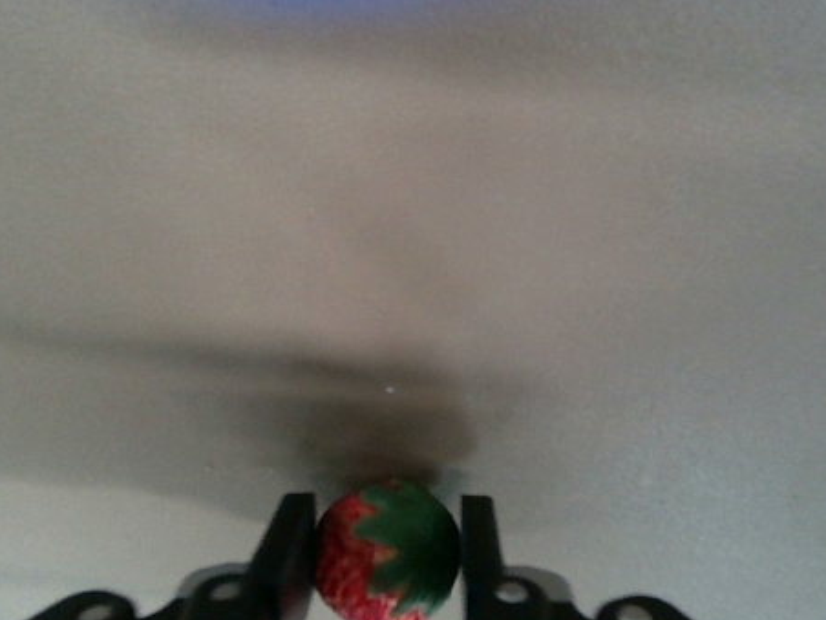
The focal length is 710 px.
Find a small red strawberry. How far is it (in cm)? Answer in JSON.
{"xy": [386, 569], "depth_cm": 13.4}
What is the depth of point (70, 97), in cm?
10.5
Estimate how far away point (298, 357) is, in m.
0.136
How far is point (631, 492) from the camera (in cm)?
16.0
